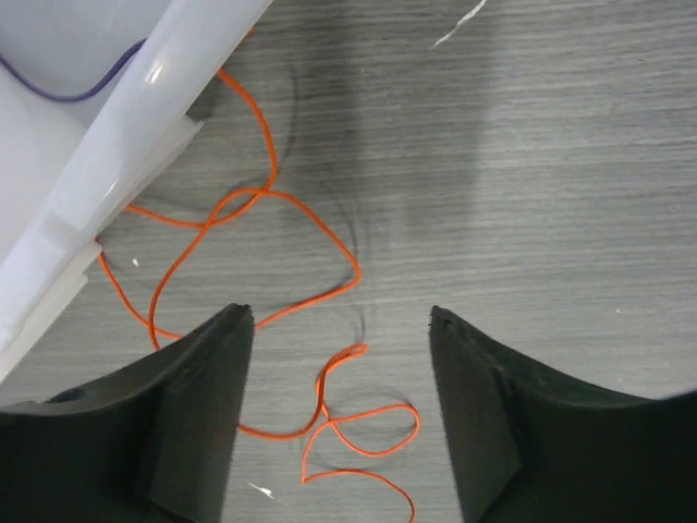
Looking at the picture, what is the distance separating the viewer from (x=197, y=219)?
17.3 cm

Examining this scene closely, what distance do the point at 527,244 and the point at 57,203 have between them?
161 millimetres

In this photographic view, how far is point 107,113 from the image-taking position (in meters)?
0.074

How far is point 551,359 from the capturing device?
0.213 meters

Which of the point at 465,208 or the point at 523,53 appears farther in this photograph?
the point at 465,208

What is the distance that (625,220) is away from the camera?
17.0cm

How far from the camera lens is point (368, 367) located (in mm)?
219

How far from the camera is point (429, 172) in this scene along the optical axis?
16.1 cm

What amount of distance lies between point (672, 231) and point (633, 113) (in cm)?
5.7

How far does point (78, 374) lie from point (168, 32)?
21.9cm

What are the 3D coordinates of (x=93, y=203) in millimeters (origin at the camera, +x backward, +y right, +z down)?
(-84, -51, -12)

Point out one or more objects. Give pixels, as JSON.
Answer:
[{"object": "thin purple wire", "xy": [65, 99]}, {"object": "orange-red cable", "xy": [265, 192]}]

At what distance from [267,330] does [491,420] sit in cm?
13.7

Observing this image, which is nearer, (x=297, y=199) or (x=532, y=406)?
(x=532, y=406)

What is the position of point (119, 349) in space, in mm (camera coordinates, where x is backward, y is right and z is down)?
(-215, -117, 43)

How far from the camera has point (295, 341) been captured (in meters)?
0.210

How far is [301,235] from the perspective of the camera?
177 mm

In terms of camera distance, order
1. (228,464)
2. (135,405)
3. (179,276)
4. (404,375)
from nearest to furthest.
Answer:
1. (135,405)
2. (228,464)
3. (179,276)
4. (404,375)
